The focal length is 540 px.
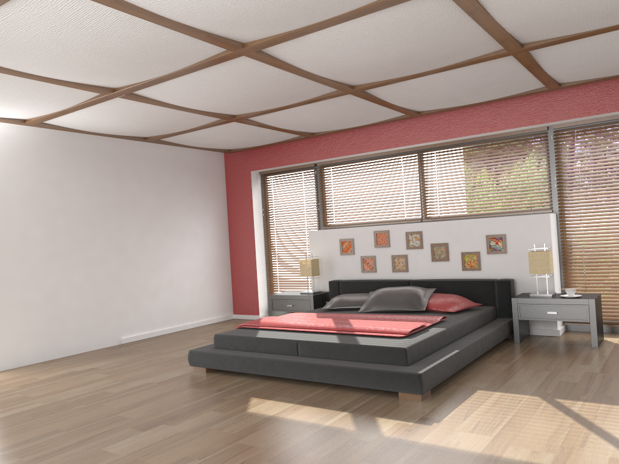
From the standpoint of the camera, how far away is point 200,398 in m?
3.84

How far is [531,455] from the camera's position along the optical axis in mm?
2553

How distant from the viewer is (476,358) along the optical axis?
14.1ft

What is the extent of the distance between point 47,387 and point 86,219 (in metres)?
2.16

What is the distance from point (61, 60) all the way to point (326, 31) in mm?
1690

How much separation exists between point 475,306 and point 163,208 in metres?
4.02

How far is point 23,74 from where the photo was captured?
3.73 meters

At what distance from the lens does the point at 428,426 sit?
3018 millimetres

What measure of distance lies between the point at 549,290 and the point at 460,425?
277 centimetres

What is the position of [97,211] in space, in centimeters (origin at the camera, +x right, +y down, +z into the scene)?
(-242, -24, 613)

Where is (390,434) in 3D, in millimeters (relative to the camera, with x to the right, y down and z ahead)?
(442, 1106, 2933)

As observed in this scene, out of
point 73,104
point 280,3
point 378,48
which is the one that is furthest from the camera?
point 73,104

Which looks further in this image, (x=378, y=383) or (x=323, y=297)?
(x=323, y=297)

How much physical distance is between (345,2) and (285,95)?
1.77 meters

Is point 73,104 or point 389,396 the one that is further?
point 73,104

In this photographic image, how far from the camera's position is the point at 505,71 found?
4.36 m

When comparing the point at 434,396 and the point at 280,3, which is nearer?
the point at 280,3

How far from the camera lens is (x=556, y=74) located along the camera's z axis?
454 cm

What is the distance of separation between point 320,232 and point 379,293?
5.11 ft

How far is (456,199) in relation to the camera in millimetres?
6073

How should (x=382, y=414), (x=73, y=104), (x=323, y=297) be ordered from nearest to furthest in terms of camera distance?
(x=382, y=414), (x=73, y=104), (x=323, y=297)

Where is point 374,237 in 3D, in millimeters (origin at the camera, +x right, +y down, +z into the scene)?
(770, 61, 6351)

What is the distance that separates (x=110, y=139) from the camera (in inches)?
249
